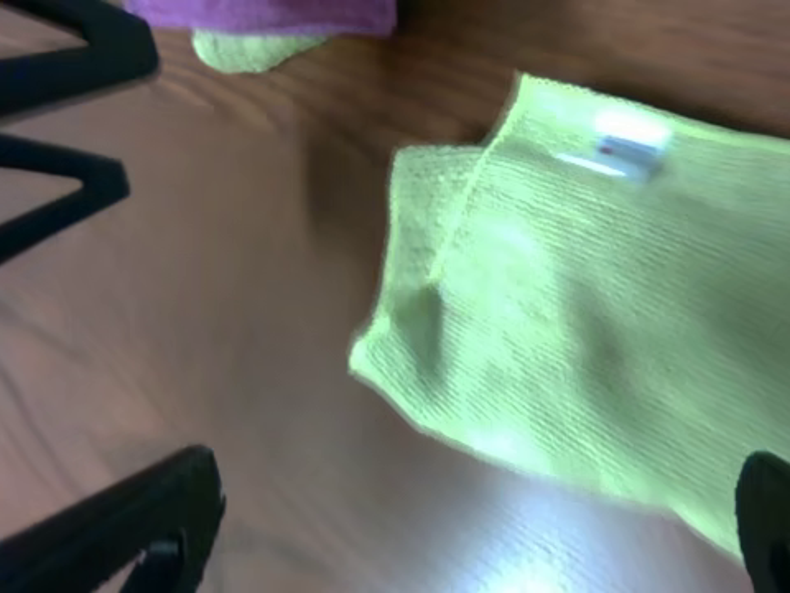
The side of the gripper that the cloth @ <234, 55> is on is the left.
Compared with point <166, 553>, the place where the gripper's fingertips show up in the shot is higher.
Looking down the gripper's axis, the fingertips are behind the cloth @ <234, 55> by 26 centimeters.
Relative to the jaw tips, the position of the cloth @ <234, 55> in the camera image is higher.
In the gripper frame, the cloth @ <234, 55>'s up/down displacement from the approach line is 7 centimeters up.
